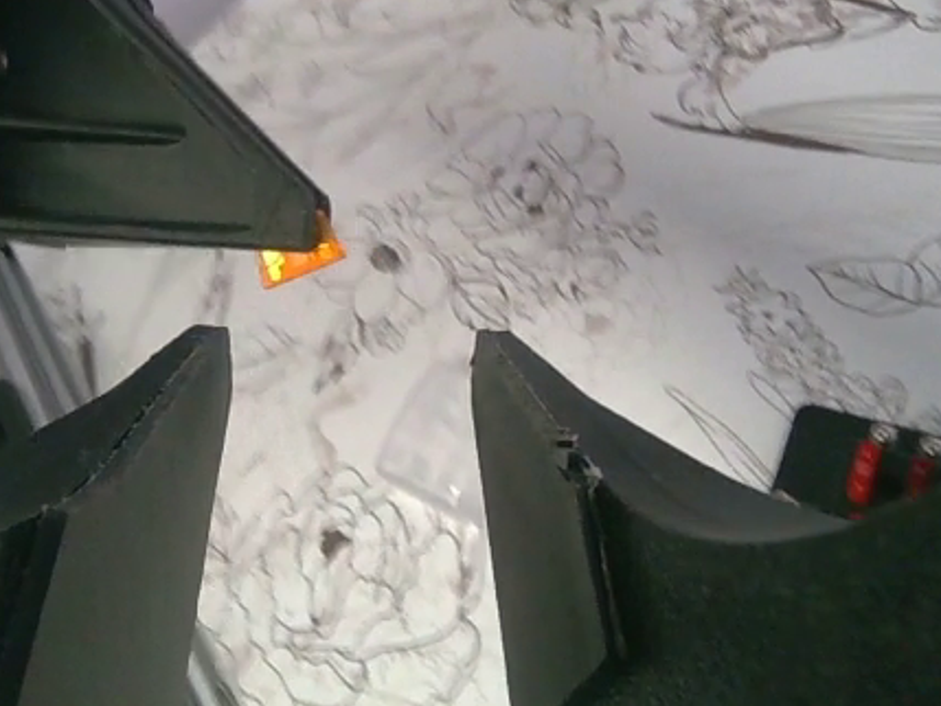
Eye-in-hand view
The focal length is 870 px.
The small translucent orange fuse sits 4.3 cm from the gripper's fingertips.
